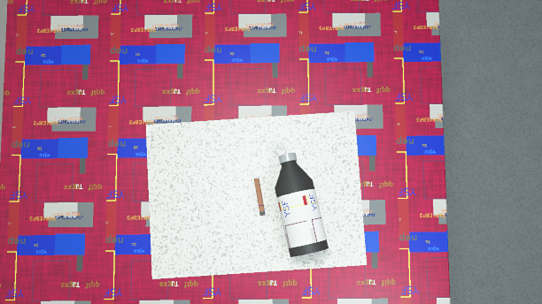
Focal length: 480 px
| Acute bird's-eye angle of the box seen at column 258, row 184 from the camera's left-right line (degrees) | 80 |
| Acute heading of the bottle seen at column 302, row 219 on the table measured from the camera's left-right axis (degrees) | 77 |
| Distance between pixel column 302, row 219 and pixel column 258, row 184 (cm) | 11 |
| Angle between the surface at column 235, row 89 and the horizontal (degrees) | 0 |
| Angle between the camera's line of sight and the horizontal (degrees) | 80 |
